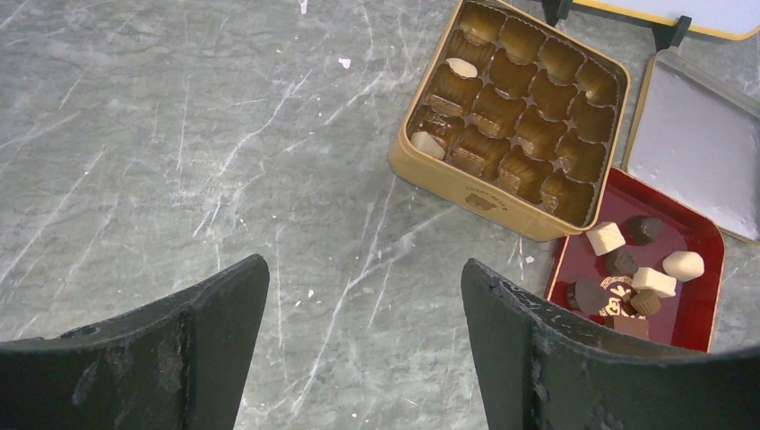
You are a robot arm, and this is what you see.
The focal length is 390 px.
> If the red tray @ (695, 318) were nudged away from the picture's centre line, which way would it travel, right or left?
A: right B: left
A
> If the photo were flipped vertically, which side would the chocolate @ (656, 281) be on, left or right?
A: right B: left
A
